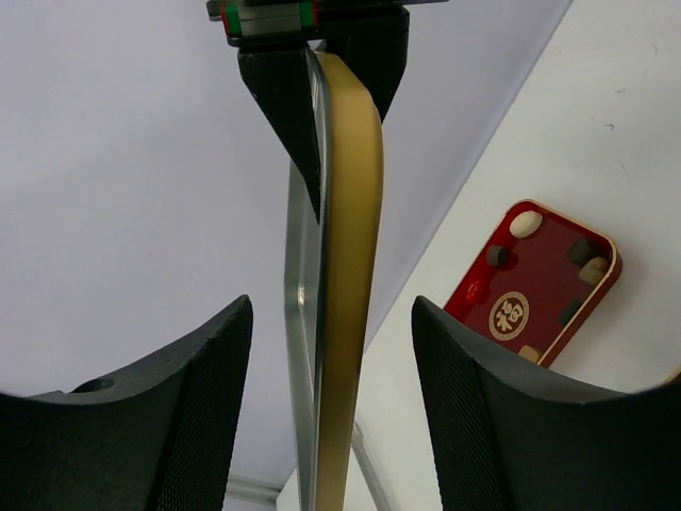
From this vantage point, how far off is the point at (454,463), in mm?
102
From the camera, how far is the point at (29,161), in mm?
546
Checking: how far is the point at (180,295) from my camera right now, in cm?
65.4
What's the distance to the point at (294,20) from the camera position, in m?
0.136
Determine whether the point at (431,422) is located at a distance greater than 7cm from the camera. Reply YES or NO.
YES.
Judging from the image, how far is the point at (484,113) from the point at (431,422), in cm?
61.2
